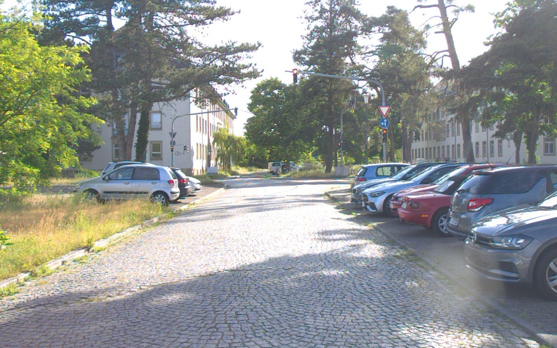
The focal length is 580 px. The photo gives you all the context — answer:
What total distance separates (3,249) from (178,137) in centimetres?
6167

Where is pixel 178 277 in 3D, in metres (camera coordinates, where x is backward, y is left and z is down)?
(-7.98, 1.36, 1.35)

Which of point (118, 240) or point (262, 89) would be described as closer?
point (118, 240)

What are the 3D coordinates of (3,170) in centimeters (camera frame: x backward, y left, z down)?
(-1982, 926, -12)

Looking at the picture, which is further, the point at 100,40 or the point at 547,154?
the point at 547,154

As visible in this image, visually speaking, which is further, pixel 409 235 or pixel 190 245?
pixel 409 235

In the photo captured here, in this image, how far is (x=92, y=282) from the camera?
804cm

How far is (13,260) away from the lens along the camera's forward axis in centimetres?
857

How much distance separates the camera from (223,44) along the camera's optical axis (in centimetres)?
4155

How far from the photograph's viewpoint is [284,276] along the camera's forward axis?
7.90 metres

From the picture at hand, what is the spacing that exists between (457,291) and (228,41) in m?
38.3

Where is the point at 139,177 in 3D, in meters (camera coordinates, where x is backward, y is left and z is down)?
(-21.26, 5.05, 0.12)

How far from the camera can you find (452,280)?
7.80 meters

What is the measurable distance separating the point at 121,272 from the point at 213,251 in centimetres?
199

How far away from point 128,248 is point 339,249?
13.4ft

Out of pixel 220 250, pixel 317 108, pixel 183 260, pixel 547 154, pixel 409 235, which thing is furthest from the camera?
pixel 547 154

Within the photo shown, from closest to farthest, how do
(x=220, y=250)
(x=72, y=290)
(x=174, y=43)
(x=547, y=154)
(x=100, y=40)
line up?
(x=72, y=290) < (x=220, y=250) < (x=100, y=40) < (x=174, y=43) < (x=547, y=154)

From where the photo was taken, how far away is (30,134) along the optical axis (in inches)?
762

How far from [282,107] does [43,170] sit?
57.9 m

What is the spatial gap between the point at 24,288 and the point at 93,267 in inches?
54.0

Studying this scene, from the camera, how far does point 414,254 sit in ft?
33.5

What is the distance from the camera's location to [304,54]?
6558 cm

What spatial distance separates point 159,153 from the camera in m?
70.4
